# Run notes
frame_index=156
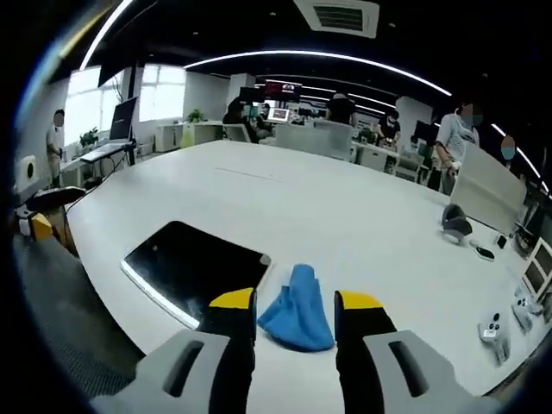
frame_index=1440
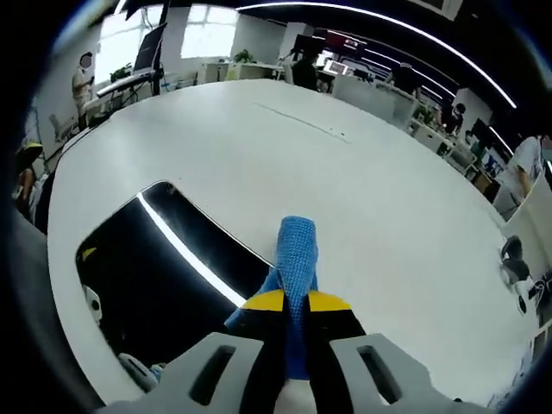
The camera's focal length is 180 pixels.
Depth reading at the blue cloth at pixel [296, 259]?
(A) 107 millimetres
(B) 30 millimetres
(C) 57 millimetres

(A) 107 millimetres

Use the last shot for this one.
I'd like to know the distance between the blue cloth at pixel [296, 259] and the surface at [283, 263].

8 millimetres

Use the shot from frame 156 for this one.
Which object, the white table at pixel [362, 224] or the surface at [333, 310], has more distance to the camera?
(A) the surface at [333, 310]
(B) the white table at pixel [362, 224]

(B) the white table at pixel [362, 224]

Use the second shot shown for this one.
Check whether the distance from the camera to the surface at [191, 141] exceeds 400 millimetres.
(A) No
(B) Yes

(A) No

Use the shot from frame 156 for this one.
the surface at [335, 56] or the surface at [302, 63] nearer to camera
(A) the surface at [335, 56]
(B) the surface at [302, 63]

(A) the surface at [335, 56]

